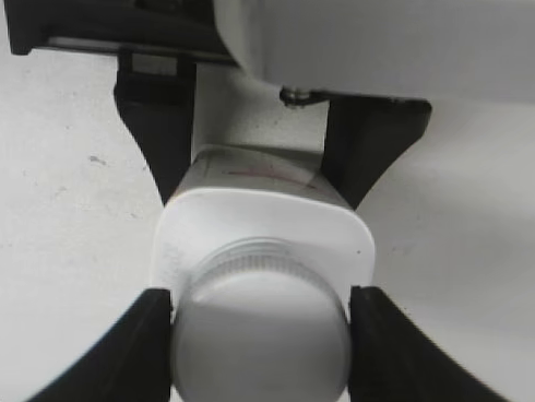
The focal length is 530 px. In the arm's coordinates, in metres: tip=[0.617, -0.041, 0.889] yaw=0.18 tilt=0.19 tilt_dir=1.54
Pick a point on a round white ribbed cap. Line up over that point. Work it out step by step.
Round white ribbed cap: pixel (260, 345)
Going straight down, the gripper lands at: (262, 330)
Gap right in the picture ~ -0.001 m
Gap up in the picture ~ 0.002 m
Picture right, in the arm's axes = (cos(yaw), sin(yaw)) = (cos(0.18), sin(0.18)) = (0.984, 0.179)
Picture up, in the arm's axes = (-sin(yaw), cos(yaw)) = (-0.179, 0.984)
Move = gap right * picture right + gap up * picture up = -0.001 * (0.984, 0.179) + 0.002 * (-0.179, 0.984) = (-0.001, 0.002) m
New position = tip + move = (0.617, -0.041) + (-0.001, 0.002) = (0.616, -0.039) m
Length of the move = sqrt((-0.001)**2 + 0.002**2) = 0.002 m
Lined up to begin with (within 0.02 m)? 0.002 < 0.02, so yes
